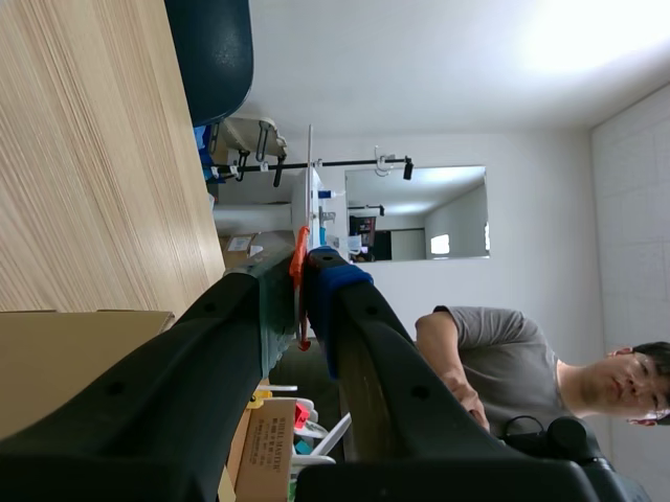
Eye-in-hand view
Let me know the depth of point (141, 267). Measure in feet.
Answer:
1.2
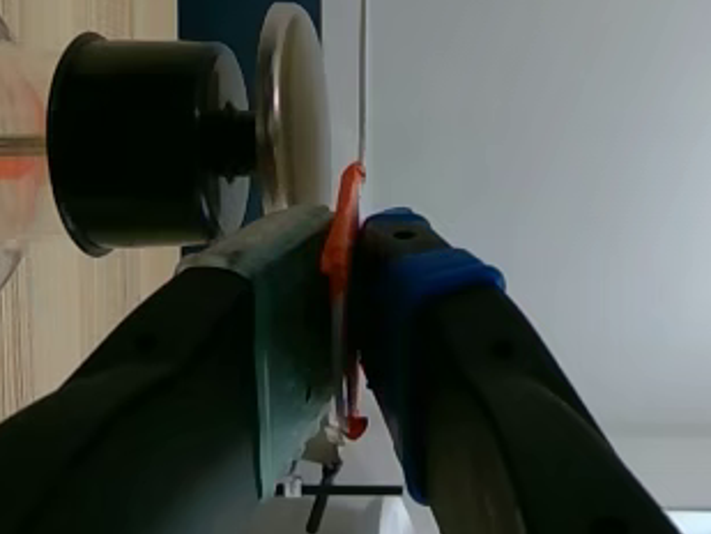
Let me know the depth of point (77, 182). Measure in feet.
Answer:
0.5
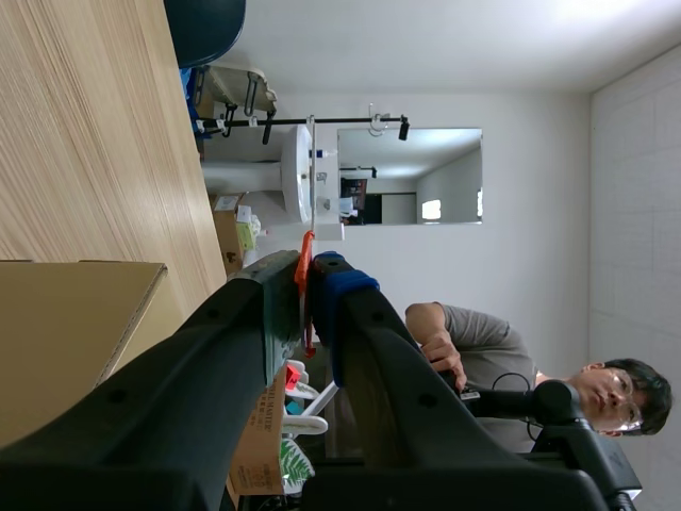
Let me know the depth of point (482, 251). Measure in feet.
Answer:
8.7
